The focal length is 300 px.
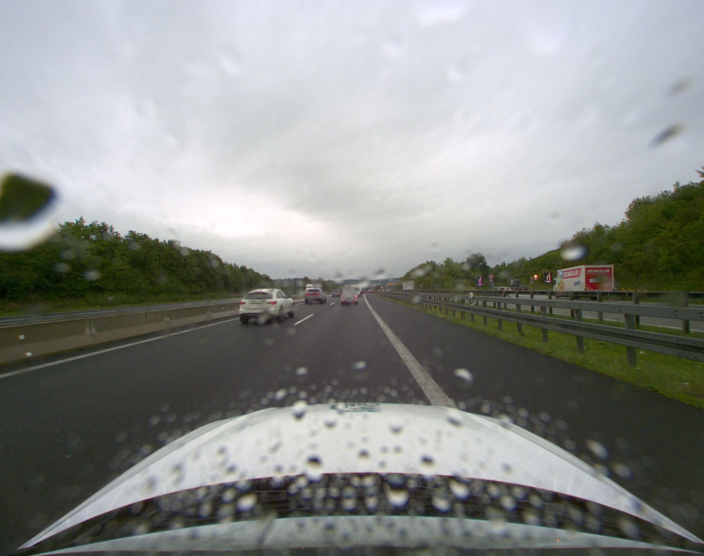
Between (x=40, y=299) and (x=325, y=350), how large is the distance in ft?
132

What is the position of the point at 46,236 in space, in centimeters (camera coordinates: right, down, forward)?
(-3550, -471, 3551)

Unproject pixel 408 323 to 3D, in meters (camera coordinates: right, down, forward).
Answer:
(2.47, 1.99, 13.32)

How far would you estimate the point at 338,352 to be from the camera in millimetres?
7315

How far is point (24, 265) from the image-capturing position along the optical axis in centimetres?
3185

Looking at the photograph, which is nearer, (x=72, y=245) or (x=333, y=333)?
(x=333, y=333)

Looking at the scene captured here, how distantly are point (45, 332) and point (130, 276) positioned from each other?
47.6 m

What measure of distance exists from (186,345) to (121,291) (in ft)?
153

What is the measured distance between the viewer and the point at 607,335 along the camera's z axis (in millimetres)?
5758

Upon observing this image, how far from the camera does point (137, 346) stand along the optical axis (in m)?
8.75

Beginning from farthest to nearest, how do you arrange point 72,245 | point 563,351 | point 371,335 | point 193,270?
1. point 193,270
2. point 72,245
3. point 371,335
4. point 563,351

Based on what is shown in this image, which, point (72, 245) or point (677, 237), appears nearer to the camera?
point (677, 237)

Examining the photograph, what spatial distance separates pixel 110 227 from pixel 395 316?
50.7 meters

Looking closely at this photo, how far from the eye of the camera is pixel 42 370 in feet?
19.9

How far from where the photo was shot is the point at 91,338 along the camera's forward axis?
871cm

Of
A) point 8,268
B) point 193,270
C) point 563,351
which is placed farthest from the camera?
point 193,270

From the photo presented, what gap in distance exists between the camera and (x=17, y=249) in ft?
105

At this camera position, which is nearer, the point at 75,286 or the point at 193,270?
the point at 75,286

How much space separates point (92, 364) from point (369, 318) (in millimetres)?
11212

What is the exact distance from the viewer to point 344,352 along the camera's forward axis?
729 centimetres

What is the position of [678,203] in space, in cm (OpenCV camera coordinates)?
(4195, -945, 3961)

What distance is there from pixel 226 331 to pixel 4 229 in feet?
123

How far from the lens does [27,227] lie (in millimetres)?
34822
